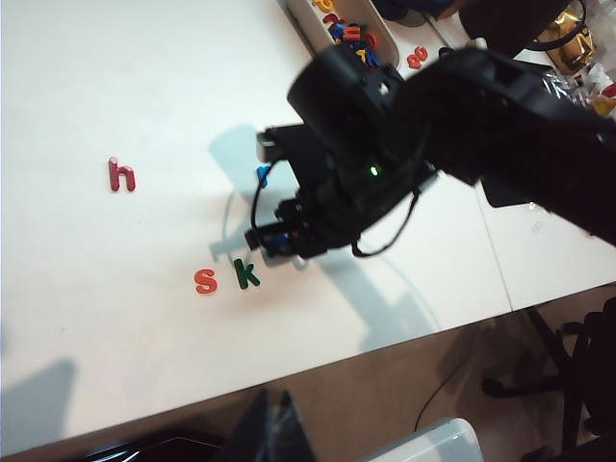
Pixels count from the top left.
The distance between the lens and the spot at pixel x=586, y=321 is 1597 millimeters.
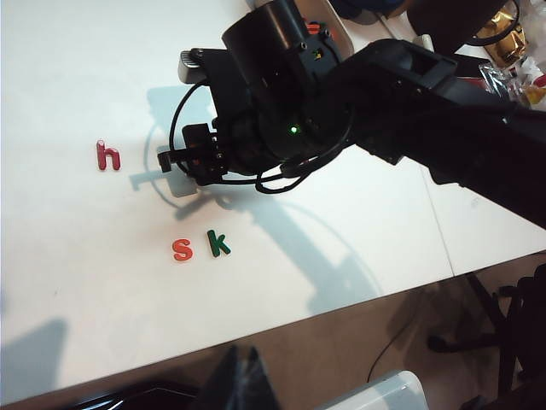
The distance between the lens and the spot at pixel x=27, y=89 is 395 millimeters.
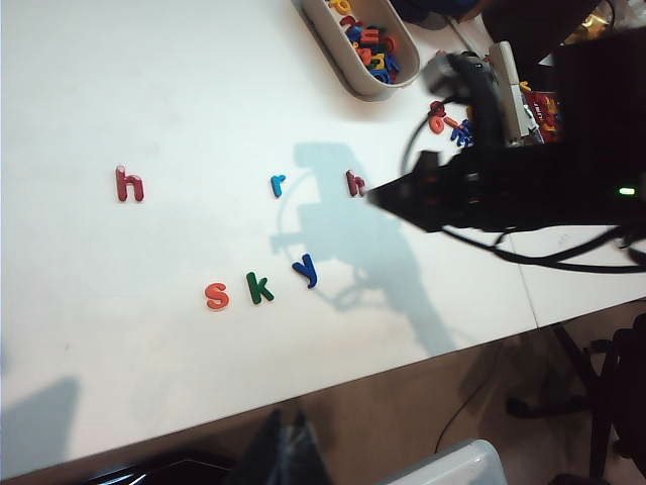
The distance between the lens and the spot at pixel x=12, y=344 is 341 millimeters.
